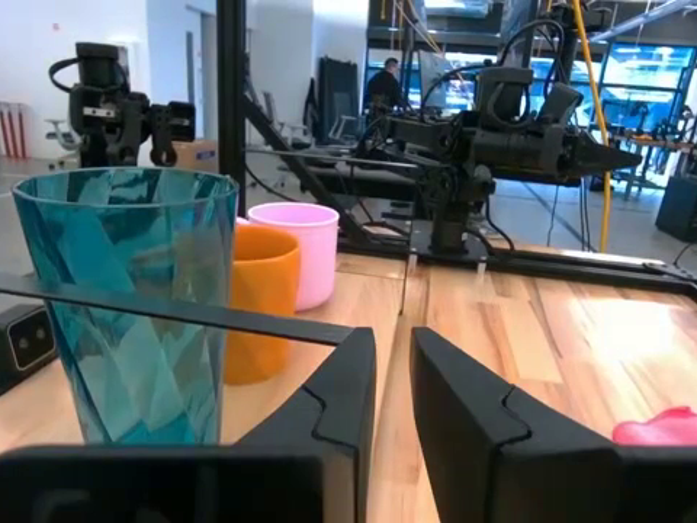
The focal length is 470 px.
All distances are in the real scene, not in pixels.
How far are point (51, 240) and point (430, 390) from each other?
0.145 m

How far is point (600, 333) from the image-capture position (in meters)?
0.561

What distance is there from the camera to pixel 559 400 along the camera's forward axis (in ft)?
1.394

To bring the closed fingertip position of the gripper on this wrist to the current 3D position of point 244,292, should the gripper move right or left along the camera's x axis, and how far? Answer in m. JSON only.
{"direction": "left", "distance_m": 0.079}

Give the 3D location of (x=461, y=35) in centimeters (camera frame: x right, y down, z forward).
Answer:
(120.2, -240.7, 499.4)

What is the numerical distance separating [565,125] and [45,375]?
2.094 feet

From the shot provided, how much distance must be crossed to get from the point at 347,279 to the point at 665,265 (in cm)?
60.1

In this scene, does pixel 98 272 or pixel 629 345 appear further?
pixel 629 345

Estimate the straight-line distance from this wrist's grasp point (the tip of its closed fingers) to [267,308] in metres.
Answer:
0.221

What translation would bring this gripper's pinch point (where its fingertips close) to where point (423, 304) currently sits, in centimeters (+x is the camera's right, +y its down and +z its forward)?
(8.5, 3.6, 49.7)

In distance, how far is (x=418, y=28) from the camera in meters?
4.916

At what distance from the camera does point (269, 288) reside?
1.034 feet

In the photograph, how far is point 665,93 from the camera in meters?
4.912

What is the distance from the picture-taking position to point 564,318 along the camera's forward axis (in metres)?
0.594

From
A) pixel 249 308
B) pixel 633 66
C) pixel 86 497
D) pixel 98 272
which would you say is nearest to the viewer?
pixel 86 497

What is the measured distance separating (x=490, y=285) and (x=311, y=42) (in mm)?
5252

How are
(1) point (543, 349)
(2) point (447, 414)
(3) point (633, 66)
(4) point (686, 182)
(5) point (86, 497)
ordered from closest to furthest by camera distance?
(5) point (86, 497)
(2) point (447, 414)
(1) point (543, 349)
(4) point (686, 182)
(3) point (633, 66)

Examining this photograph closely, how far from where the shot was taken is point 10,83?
513.9cm

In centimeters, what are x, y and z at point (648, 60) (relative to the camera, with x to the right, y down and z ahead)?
(317.7, -212.9, 491.1)

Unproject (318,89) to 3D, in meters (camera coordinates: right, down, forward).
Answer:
(-0.337, -1.958, 5.364)

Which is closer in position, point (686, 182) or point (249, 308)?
point (249, 308)

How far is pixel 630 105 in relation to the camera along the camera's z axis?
16.444ft

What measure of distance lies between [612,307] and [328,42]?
5.305m

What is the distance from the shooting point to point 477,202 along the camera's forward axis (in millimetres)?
731

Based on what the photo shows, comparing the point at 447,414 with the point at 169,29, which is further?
the point at 169,29

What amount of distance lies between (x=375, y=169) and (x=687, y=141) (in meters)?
4.976

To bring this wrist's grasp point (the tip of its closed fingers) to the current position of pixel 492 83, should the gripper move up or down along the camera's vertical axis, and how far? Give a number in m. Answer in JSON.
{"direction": "up", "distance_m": 0.260}
